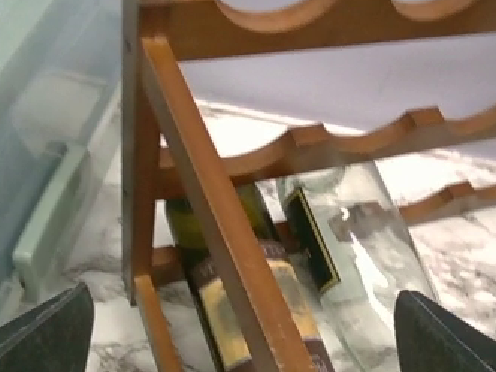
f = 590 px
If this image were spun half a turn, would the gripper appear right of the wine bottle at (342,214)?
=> yes
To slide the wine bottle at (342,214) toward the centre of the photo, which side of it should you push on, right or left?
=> right
